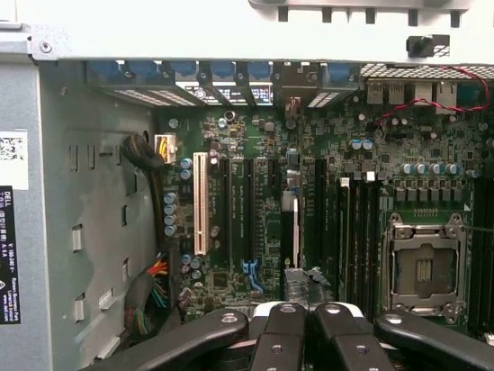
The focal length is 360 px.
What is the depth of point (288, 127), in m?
0.304
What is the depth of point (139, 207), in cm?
27.4
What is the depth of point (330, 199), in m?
0.310
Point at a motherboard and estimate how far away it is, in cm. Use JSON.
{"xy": [354, 193], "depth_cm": 30.7}
